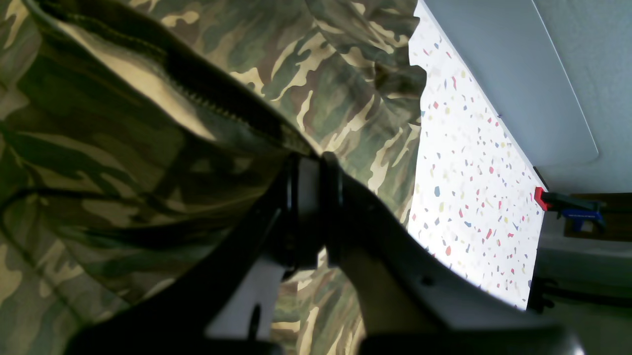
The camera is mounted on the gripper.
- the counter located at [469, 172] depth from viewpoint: 0.386 m
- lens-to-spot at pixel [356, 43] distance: 0.262 m
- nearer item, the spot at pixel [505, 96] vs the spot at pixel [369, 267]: the spot at pixel [369, 267]
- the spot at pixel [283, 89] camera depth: 0.226 m
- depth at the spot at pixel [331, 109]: 0.249 m
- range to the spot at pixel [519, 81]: 0.380 m
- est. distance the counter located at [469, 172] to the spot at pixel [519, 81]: 0.146 m
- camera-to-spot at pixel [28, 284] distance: 0.141 m
